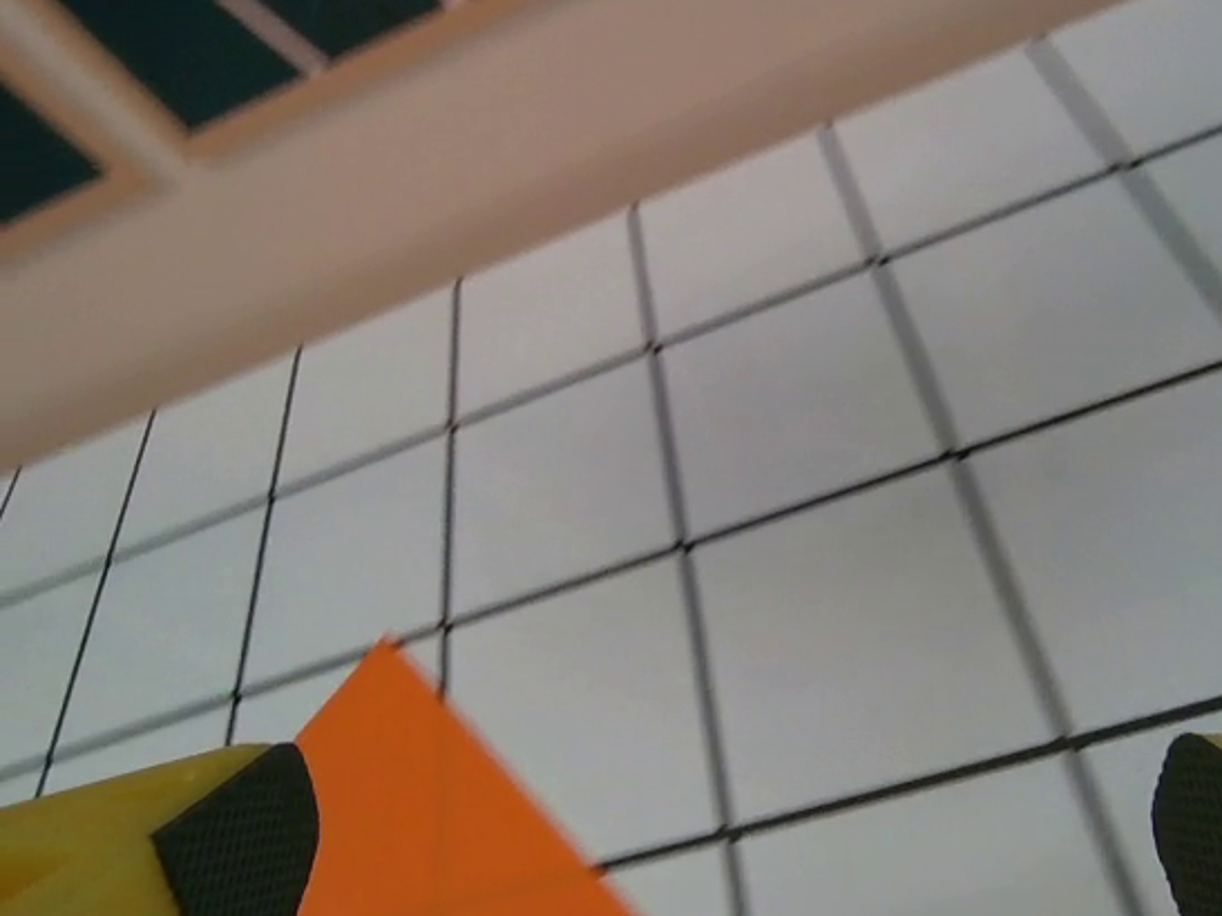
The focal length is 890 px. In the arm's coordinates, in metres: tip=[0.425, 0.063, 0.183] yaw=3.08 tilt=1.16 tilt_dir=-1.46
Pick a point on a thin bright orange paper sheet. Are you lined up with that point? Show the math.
Thin bright orange paper sheet: at (443, 885)
Where the gripper would land, going straight down: below the image
Offset right in the image: about -0.162 m
Offset up in the image: about 0.036 m
Image right, in the arm's axes = (cos(yaw), sin(yaw)) = (cos(3.08), sin(3.08)) = (-0.998, 0.062)
Image up, in the arm's axes = (-sin(yaw), cos(yaw)) = (-0.062, -0.998)
Move = offset right * image right + offset up * image up = -0.162 * (-0.998, 0.062) + 0.036 * (-0.062, -0.998) = (0.159, -0.046) m
Goal = tip + move = (0.425, 0.063) + (0.159, -0.046) = (0.584, 0.017) m
Distance to move = sqrt(0.159^2 + (-0.046)^2) = 0.166 m
Lined up (within 0.02 m)? 0.166 >= 0.02, so no
